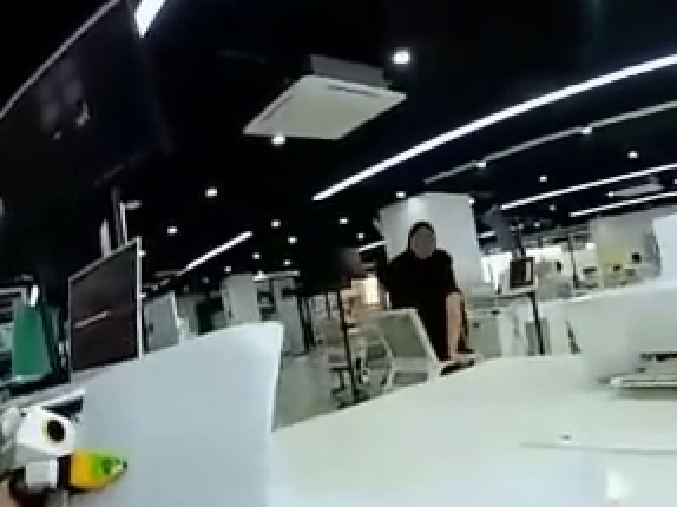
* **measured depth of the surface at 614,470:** 36 centimeters
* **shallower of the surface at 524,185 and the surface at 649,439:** the surface at 649,439
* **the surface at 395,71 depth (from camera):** 378 centimeters
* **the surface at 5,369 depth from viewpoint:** 393 centimeters
